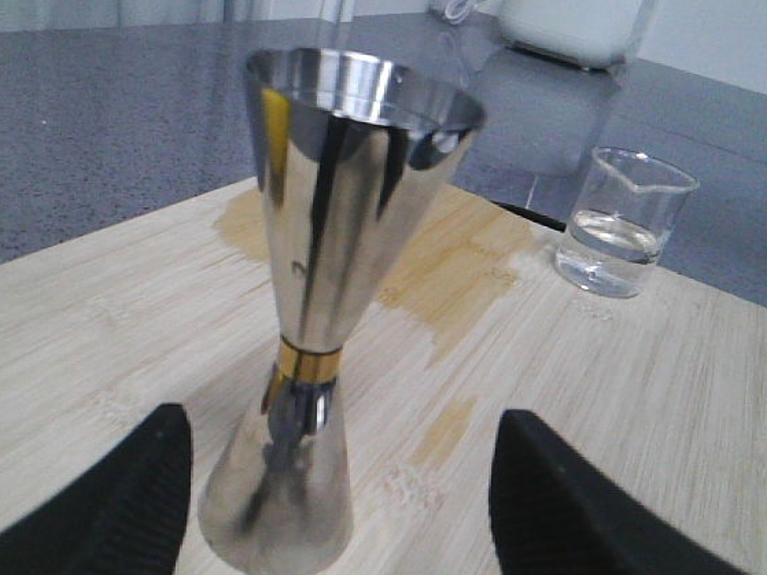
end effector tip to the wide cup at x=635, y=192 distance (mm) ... 240
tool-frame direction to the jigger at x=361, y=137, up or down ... up
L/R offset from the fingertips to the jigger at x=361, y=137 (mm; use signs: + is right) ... 3
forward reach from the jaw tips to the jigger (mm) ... 15
